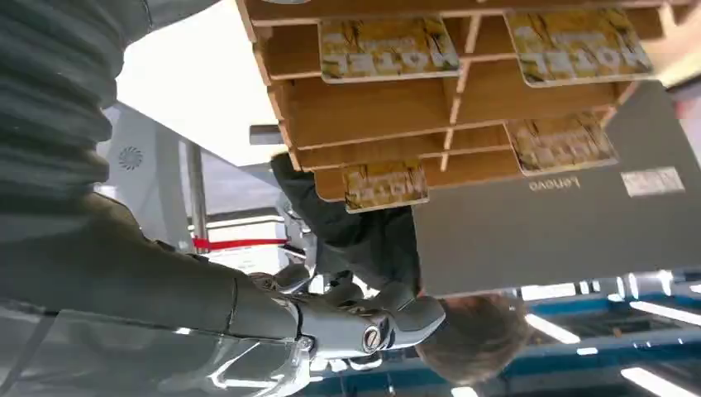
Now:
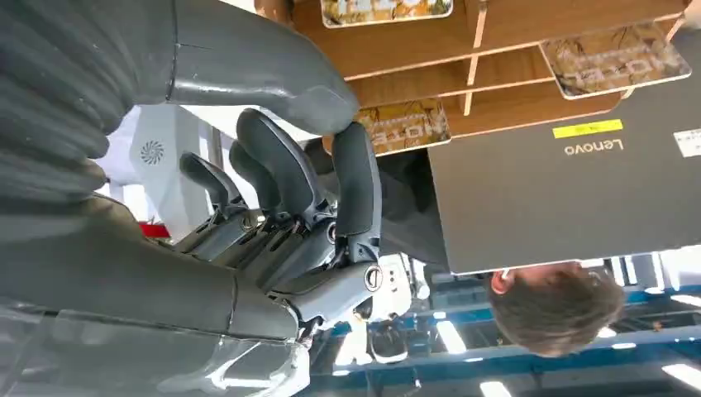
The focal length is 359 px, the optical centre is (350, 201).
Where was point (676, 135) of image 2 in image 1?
[623, 175]
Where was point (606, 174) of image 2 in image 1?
[564, 209]
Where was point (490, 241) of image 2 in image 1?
[462, 268]
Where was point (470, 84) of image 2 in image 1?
[447, 149]
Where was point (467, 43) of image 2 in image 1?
[444, 119]
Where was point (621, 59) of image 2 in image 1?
[566, 141]
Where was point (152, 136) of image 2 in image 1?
[131, 143]
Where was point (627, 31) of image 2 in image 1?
[572, 116]
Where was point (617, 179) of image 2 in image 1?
[573, 214]
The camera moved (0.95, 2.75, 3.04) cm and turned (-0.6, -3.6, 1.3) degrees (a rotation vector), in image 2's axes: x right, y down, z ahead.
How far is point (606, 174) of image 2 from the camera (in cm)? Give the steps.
In image 1: (564, 209)
Lens distortion: small
Corrected for the turn = (564, 209) rotated by (0.6, 3.6, -1.3) degrees = (596, 200)
Parallax in y = 200 - 174 = 26 px
Pixels from centre = 200 - 201 = -1 px
Depth = (focal length · move down - pixels from centre · move ahead) / parallax = (359 · 2.75 - (-1) · 3.04) / 26 = (987.25 - (-3.04)) / 26 = 990.29 / 26 = 38.1 cm
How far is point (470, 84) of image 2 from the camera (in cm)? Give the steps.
In image 1: (447, 149)
Lens distortion: small
Corrected for the turn = (447, 149) rotated by (0.6, 3.6, -1.3) degrees = (471, 142)
Parallax in y = 142 - 84 = 58 px
Pixels from centre = 142 - 201 = -59 px
Depth = (focal length · move down - pixels from centre · move ahead) / parallax = (359 · 2.75 - (-59) · 3.04) / 58 = (987.25 - (-179.36)) / 58 = 1166.61 / 58 = 20.1 cm
